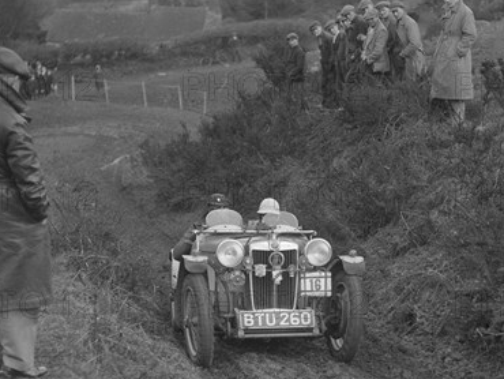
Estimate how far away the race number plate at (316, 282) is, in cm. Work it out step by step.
Opposite edges: (300, 284), (331, 284)
Real size: about 26.7 cm
Size in pixels = 331 - 300 = 31 px
Focal length: about 1080 px
Depth = focal length * real size / size in pixels = 1080 * 26.7 / 31 = 930.2 cm
